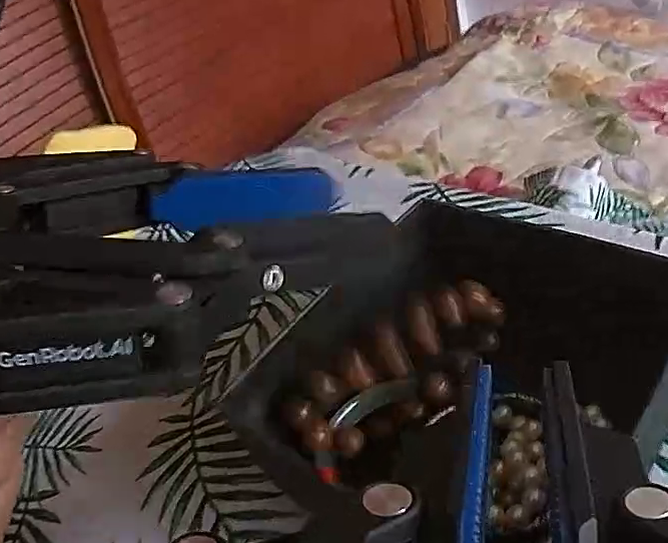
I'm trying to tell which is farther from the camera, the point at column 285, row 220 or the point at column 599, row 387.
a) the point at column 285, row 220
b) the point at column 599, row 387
b
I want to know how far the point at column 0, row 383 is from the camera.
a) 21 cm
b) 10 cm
b
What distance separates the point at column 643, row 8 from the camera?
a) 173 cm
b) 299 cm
a
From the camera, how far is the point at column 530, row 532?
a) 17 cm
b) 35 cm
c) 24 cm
a
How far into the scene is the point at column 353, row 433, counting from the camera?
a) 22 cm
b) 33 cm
a
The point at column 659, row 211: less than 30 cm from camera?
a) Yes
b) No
b
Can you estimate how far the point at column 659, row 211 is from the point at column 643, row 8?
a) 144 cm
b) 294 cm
a
